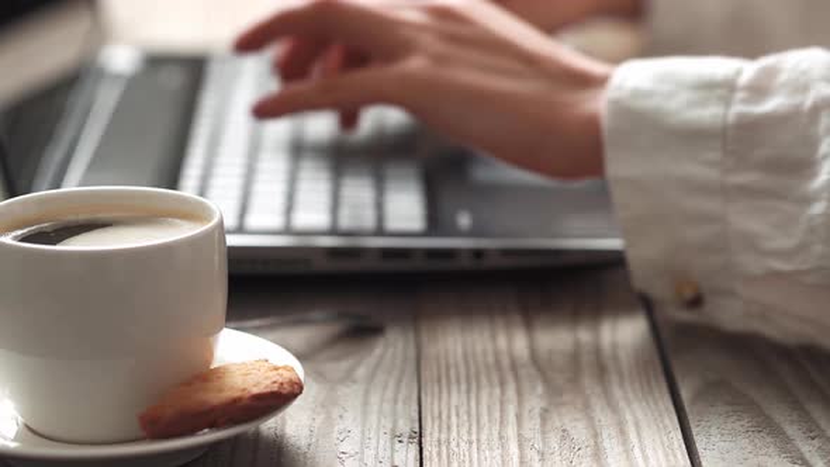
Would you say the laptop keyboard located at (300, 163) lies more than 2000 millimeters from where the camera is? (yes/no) No
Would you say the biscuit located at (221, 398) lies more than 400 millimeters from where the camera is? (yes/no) Yes
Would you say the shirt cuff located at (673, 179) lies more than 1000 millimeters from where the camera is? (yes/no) No
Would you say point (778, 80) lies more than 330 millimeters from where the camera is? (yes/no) Yes
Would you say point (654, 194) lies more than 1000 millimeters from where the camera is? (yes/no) No
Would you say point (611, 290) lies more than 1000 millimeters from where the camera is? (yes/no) No
